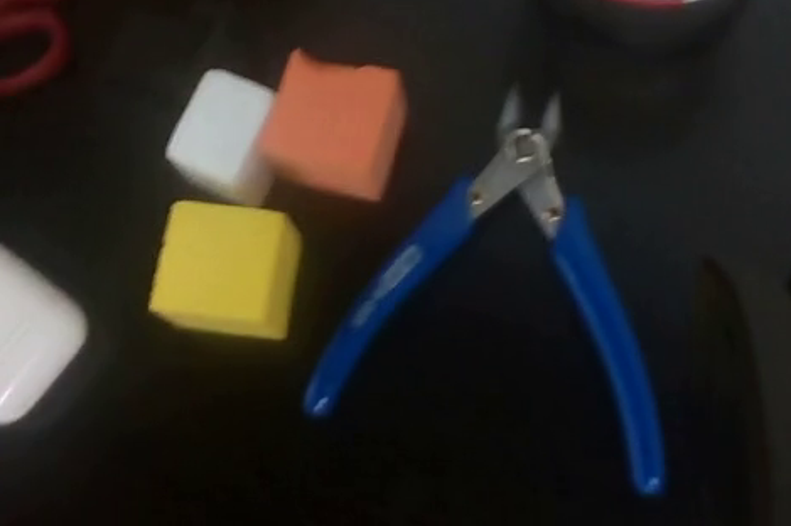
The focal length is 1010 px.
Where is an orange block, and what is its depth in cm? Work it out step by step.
Position in the image: (333, 132)
Edge pixels: (274, 104), (397, 141)
Size in the image = sqrt((397 - 274)**2 + (141 - 104)**2) = 128 px
Actual size ~ 4.2 cm
Depth = focal length * actual size / size in the image = 1010 * 4.2 / 128 = 33.1 cm
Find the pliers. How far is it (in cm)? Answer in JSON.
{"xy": [520, 169], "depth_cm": 33.3}
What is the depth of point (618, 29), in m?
0.345
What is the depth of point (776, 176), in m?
0.331
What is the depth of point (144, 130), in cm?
35.8
